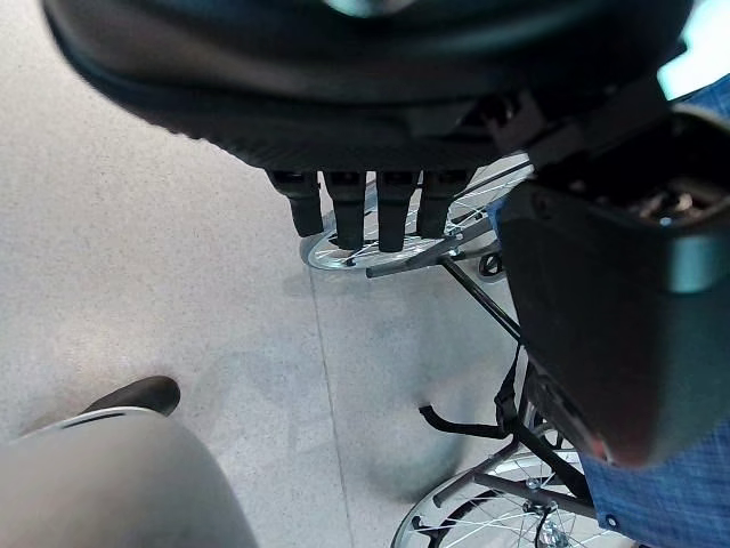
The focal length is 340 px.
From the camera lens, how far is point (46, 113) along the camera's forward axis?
51.2cm

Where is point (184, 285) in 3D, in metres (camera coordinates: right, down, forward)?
(-0.327, 0.000, 0.577)

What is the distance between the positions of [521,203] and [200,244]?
24.57 inches

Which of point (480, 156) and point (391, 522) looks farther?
point (391, 522)

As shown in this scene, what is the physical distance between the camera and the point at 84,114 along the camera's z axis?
1.746 feet

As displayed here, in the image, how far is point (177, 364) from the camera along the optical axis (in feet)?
1.87

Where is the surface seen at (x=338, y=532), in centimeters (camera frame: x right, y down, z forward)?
(-8.5, 48.6, 68.7)

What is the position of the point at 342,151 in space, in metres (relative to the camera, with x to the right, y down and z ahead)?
(-0.008, -0.027, 0.070)

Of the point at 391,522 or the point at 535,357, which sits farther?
the point at 391,522

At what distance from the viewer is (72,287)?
1.701 ft

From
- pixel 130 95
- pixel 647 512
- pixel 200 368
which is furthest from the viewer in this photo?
pixel 200 368

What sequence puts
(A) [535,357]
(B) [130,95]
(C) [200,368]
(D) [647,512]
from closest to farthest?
(B) [130,95]
(A) [535,357]
(D) [647,512]
(C) [200,368]

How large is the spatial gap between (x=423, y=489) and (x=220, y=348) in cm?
54.4

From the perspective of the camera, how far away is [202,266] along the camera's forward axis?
58.9 centimetres

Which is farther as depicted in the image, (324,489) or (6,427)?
(324,489)

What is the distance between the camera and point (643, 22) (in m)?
0.04

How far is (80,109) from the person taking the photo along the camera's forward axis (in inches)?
20.88

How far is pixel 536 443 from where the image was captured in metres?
0.58

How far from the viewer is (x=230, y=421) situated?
23.63 inches

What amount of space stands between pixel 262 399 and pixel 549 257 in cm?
64.7

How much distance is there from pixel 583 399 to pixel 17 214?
28.30 inches

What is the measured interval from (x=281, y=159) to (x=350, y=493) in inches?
30.22

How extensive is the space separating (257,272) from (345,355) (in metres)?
0.23
